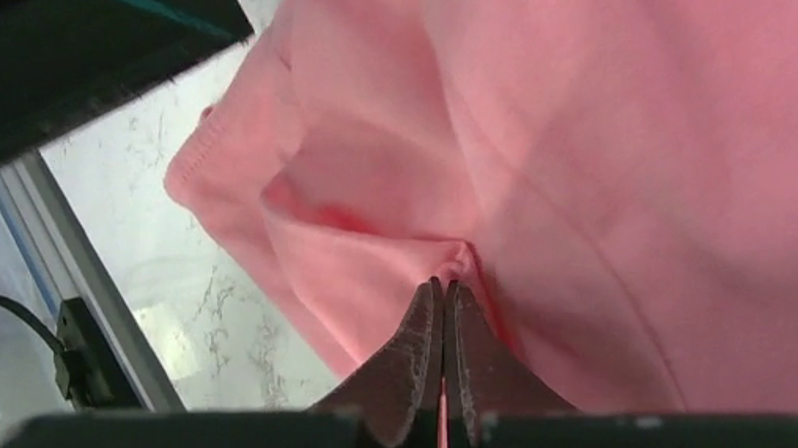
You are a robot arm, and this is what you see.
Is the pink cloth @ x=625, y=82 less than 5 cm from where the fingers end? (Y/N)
N
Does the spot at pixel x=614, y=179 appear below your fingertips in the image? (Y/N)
N
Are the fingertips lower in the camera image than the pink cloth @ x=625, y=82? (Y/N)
Y
